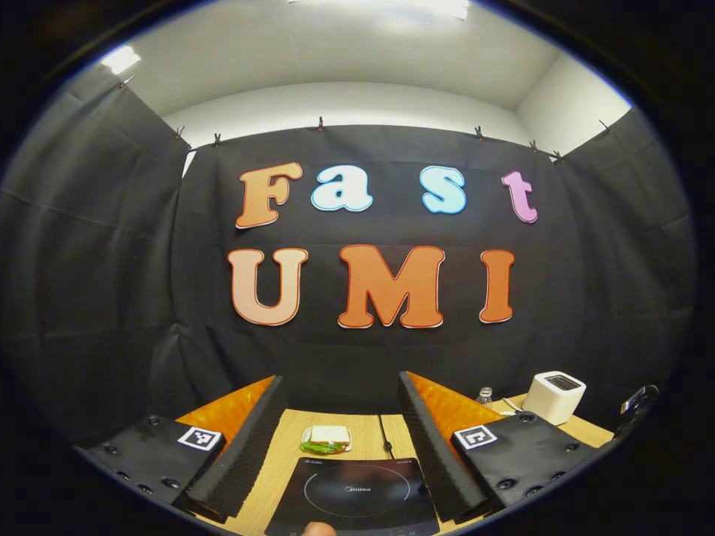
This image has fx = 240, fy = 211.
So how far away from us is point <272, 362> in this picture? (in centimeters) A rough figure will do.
77 centimeters
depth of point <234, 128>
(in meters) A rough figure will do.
1.31 meters
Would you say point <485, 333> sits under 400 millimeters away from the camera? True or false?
false
